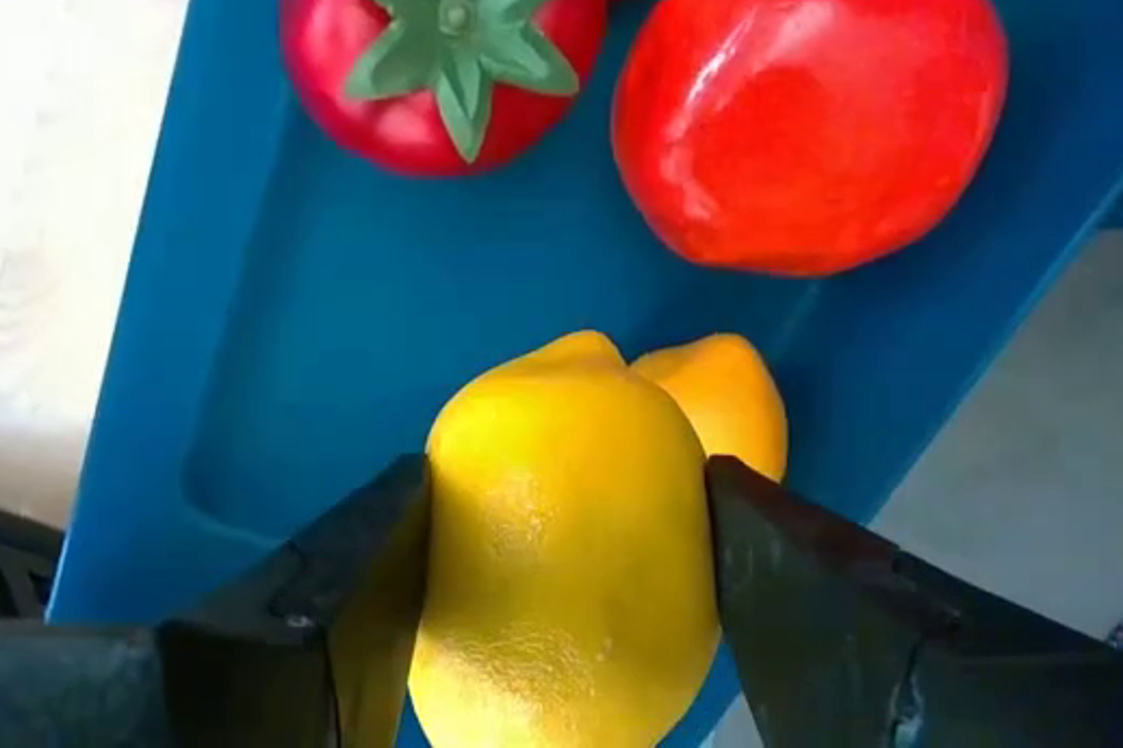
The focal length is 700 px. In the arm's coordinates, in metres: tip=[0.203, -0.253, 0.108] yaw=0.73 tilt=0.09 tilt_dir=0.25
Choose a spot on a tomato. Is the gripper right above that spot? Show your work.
Tomato: at (809, 94)
Going straight down, the gripper lands at: (545, 487)
Error right in the image ≈ 0.061 m
Error up in the image ≈ 0.056 m
Image right, in the arm's axes = (cos(yaw), sin(yaw)) = (cos(0.73), sin(0.73)) = (0.745, 0.667)
Image up, in the arm's axes = (-sin(yaw), cos(yaw)) = (-0.667, 0.745)
Move = error right · image right + error up · image up = 0.061 · (0.745, 0.667) + 0.056 · (-0.667, 0.745) = (0.008, 0.082) m
Goal = tip + move = (0.203, -0.253) + (0.008, 0.082) = (0.211, -0.171) m
Length of the move = √(0.008² + 0.082²) = 0.082 m
Lined up (within 0.02 m)? 0.082 ≥ 0.02, so no
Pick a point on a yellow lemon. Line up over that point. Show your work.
Yellow lemon: at (714, 371)
Going straight down, the gripper lands at: (545, 487)
Error right in the image ≈ 0.058 m
Error up in the image ≈ -0.014 m (measured in the arm's xy plane; from this camera angle, the point appears above the landing spot)
Image right, in the arm's axes = (cos(yaw), sin(yaw)) = (cos(0.73), sin(0.73)) = (0.745, 0.667)
Image up, in the arm's axes = (-sin(yaw), cos(yaw)) = (-0.667, 0.745)
Move = error right · image right + error up · image up = 0.058 · (0.745, 0.667) + (-0.014) · (-0.667, 0.745) = (0.053, 0.028) m
Goal = tip + move = (0.203, -0.253) + (0.053, 0.028) = (0.256, -0.225) m
Length of the move = √(0.053² + 0.028²) = 0.060 m
Lined up before the move (within 0.02 m)? 0.060 ≥ 0.02, so no
